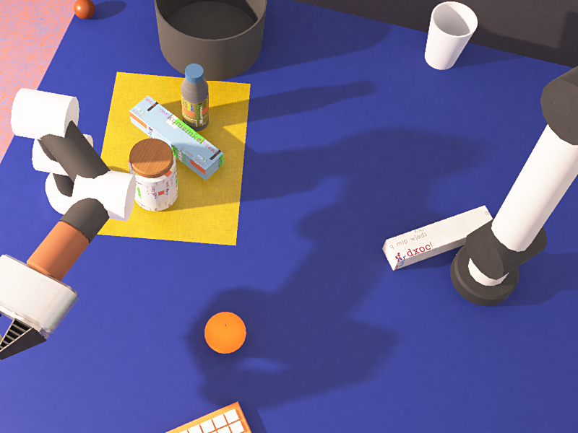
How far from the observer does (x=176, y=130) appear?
1.403 m

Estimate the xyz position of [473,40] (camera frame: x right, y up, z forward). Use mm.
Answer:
(406, 389, 1790)

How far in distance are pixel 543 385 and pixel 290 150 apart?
57.7 centimetres

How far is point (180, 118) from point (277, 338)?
44.7cm

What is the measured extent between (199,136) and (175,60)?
0.579 feet

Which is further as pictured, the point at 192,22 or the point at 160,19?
the point at 192,22

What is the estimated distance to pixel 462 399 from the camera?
1254 millimetres

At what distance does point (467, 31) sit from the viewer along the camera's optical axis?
151.7 centimetres

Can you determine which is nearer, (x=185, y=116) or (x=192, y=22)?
(x=185, y=116)

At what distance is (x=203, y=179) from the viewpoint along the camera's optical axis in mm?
1402

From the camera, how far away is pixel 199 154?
1.384 m

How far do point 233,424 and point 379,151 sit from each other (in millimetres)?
557

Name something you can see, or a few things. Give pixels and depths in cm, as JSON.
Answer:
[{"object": "jar", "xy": [154, 174], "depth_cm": 126.2}, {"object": "ball", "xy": [84, 9], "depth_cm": 151.6}]

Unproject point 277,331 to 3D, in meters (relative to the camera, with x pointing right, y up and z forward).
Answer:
(-0.018, -0.182, 1.282)

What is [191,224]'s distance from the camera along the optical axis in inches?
53.50

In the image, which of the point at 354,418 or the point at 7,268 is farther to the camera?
the point at 354,418

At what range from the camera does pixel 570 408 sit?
1261mm

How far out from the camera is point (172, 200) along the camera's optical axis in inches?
53.49
